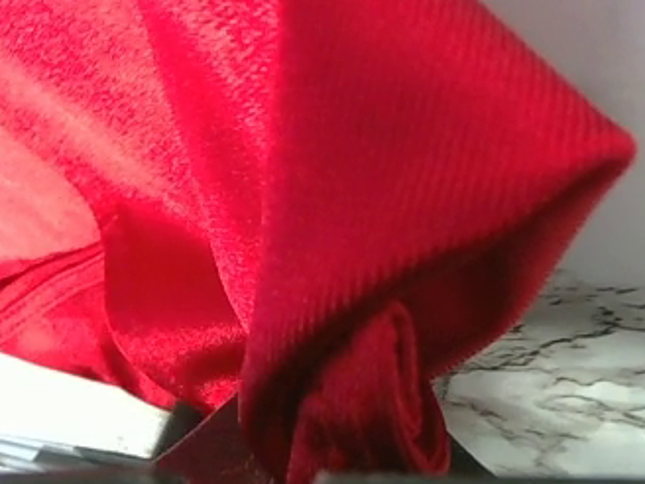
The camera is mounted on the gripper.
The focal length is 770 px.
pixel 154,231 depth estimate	168 mm
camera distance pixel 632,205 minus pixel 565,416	-55 mm
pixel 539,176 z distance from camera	87 mm
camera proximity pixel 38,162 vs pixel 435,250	pixel 435,250
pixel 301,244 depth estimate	90 mm
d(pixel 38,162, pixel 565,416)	127 mm
